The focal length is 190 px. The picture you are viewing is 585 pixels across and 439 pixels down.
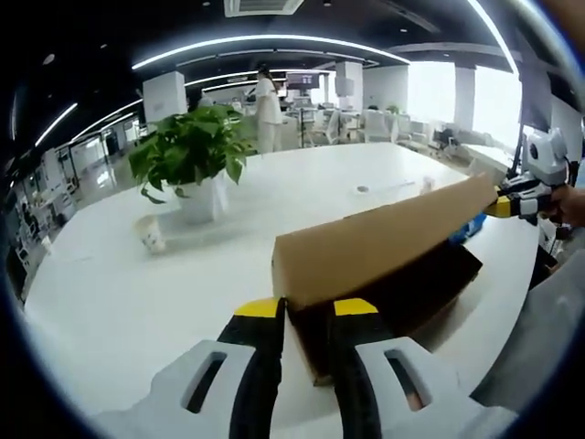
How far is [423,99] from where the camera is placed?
4.011m

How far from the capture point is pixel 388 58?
13.703ft

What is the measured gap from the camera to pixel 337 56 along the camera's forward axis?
14.913 feet

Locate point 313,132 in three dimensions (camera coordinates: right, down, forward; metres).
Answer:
(0.225, -1.367, 3.122)

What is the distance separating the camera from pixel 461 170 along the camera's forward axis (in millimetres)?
2929

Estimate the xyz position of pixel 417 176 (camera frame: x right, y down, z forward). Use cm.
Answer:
(49.7, -15.3, 71.0)

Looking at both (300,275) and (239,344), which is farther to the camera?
(300,275)

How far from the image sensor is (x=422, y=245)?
4.29 inches

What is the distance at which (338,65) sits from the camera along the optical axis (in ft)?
16.639

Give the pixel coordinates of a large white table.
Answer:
[109, 301]

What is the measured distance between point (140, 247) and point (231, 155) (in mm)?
371

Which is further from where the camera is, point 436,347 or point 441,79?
point 441,79

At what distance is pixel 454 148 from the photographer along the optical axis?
337.9 centimetres

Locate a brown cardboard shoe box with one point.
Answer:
(430, 293)

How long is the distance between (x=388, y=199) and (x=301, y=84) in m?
3.272

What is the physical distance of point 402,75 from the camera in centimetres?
428.4

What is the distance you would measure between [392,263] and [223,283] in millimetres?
309

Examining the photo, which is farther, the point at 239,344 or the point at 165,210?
the point at 165,210

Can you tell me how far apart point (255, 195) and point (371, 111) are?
2990mm
